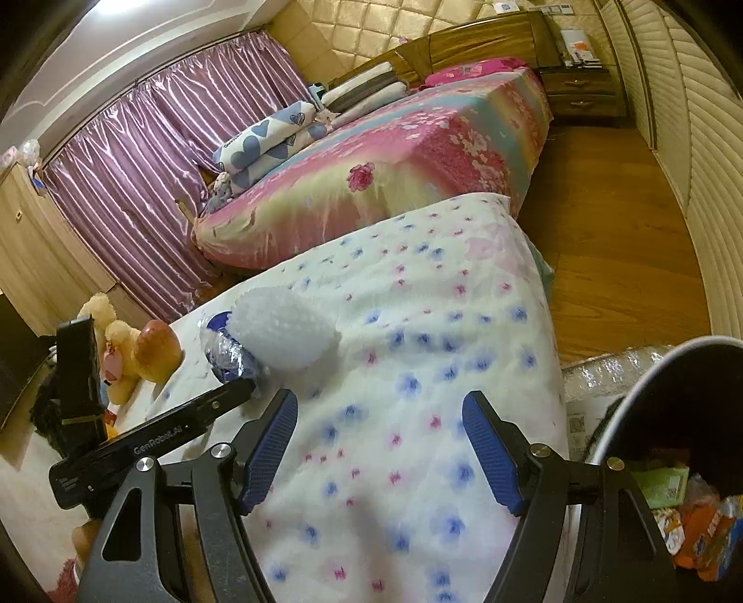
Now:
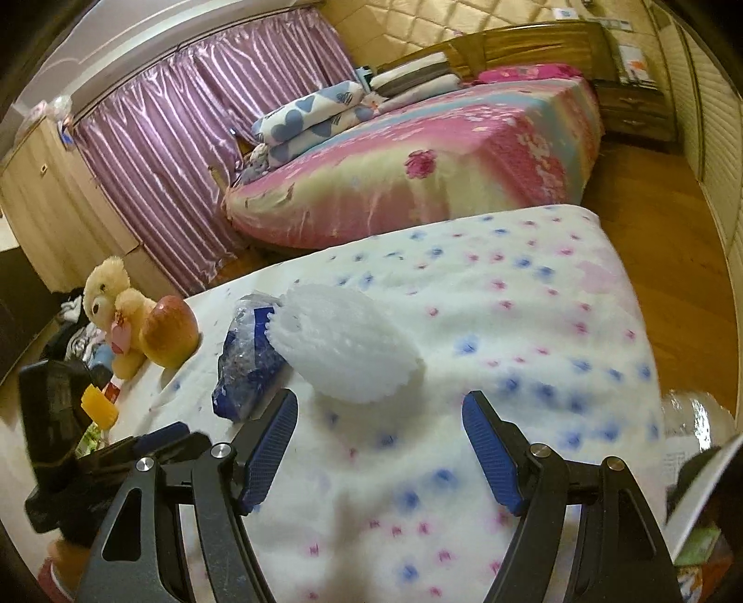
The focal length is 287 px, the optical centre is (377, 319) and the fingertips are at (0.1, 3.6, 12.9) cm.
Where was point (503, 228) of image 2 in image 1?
[411, 224]
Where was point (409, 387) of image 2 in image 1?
[328, 353]
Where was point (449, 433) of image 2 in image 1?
[356, 379]
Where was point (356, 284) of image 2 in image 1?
[299, 287]
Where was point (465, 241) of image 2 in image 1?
[380, 239]
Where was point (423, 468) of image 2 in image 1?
[338, 407]
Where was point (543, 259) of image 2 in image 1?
[438, 242]
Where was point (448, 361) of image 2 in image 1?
[357, 330]
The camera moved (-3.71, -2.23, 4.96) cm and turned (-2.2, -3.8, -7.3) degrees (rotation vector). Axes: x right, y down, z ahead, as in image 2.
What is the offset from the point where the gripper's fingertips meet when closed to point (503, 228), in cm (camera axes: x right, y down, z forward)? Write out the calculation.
In image 1: (411, 224)
Lens distortion: too large to triangulate
Depth by eye ≈ 19.5 cm
Right of the camera ≈ 9.5 cm
Down from the camera ≈ -6.9 cm
From the fingertips = (right, down, depth) − fingertips = (9.5, -6.9, 19.5) − (0.1, 3.6, 12.9) = (9.4, -10.5, 6.6) cm
Between the fingers? no
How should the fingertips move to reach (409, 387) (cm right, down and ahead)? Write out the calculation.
In image 1: (328, 353)
Lens distortion: small
With the camera's turn undone = (328, 353) rotated by (2.2, 3.8, 7.3) degrees = (344, 336)
Shift in x = 344 − 409 = -65 px
Pixels from centre = 344 − 377 = -33 px
Depth = (focal length × move right − pixels from centre × move ahead) / shift = (287 × (-3.71) − (-33) × 4.96) / (-65) = (-1064.77 − (-163.68)) / (-65) = -901.09 / (-65) = 13.9 cm
Right of the camera = (x − centre x) × depth / focal length = (409 − 377) × 13.9 / 287 = 1.5 cm
Down from the camera = (y − centre y) × depth / focal length = (387 − 319) × 13.9 / 287 = 3.3 cm
From the fingertips = (right, down, depth) − fingertips = (1.5, 3.3, 13.9) − (0.1, 3.6, 12.9) = (1.4, -0.3, 1.0) cm
Between the fingers? maybe
